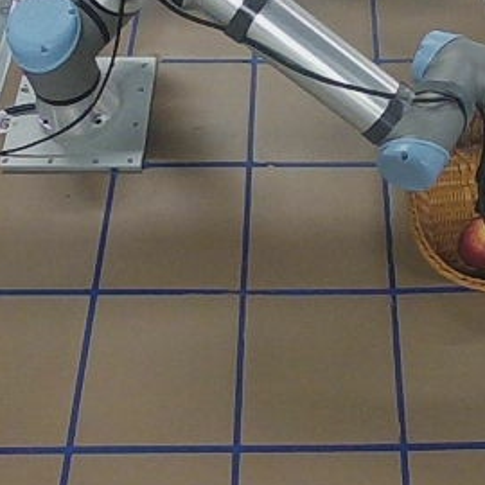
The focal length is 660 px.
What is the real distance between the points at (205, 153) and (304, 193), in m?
0.20
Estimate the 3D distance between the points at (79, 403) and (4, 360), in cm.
14.2
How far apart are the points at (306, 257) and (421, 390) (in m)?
0.28
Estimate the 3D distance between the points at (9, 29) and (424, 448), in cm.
88.4
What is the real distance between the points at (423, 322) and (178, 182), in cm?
48.2
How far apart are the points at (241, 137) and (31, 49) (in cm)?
37.8
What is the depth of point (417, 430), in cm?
95.5
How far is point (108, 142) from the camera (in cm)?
118.9
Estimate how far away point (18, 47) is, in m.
1.02
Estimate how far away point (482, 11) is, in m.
1.36
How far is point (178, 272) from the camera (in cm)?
108.1
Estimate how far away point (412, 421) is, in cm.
96.2
